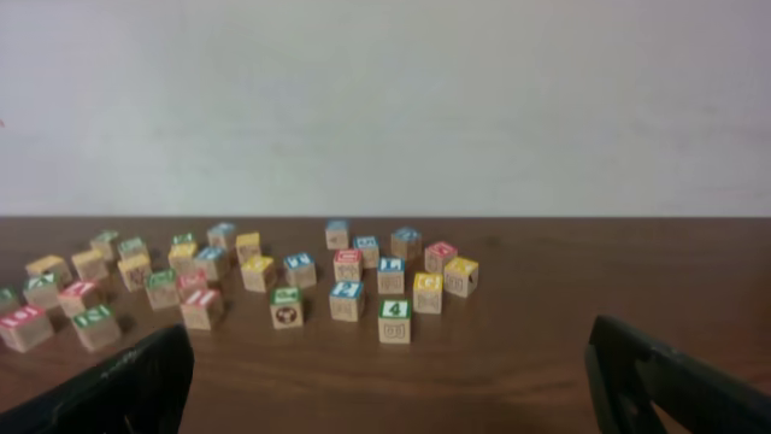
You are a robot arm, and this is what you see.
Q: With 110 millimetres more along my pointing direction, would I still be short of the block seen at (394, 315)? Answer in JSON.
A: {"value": true}
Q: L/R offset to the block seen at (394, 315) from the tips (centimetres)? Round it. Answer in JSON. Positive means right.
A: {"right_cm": 1}
